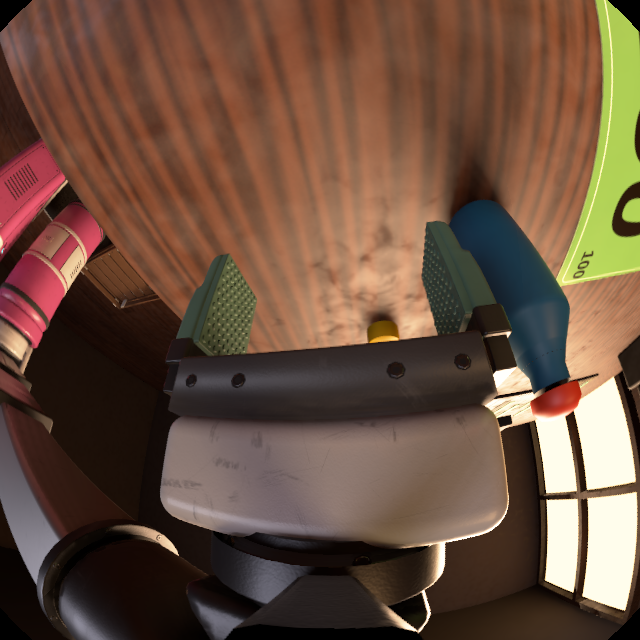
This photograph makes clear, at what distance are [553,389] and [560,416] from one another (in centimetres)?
2.0

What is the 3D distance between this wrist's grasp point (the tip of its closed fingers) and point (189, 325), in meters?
0.073

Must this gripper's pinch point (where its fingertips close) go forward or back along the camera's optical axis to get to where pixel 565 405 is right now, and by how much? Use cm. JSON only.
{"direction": "back", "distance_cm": 3.5}

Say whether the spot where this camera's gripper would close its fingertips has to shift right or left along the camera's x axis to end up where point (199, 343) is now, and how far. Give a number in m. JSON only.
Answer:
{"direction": "left", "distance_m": 0.052}

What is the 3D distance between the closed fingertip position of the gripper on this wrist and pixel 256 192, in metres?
0.113

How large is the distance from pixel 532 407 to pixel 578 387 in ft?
0.107

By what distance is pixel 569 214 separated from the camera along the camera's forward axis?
16.7cm

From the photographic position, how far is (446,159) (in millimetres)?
156

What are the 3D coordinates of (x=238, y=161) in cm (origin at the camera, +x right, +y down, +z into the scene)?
(-6.2, -12.1, 16.6)

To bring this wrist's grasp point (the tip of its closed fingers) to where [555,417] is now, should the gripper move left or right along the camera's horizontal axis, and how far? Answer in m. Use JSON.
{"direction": "right", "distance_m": 0.132}

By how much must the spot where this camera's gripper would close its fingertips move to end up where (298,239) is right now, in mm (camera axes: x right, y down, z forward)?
(-25, -46, 103)

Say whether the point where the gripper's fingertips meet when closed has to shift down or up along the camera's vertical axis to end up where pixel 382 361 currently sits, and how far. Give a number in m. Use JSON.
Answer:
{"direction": "down", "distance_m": 0.039}

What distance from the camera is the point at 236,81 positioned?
0.114m

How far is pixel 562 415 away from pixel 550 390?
0.065ft

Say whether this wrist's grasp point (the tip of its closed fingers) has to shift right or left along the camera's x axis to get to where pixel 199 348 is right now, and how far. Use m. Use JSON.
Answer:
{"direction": "left", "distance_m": 0.053}

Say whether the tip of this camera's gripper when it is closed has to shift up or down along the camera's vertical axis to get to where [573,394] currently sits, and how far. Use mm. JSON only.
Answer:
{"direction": "down", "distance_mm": 70}

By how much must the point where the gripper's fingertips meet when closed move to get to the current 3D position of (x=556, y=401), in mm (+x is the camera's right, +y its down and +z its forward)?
(126, 74, -32)

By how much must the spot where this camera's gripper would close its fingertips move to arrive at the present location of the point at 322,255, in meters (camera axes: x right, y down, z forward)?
(-0.003, -0.034, 0.118)

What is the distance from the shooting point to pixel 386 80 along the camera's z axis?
0.372 feet

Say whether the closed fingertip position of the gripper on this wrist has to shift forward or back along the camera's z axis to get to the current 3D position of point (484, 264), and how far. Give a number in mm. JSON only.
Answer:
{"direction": "forward", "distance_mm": 26}
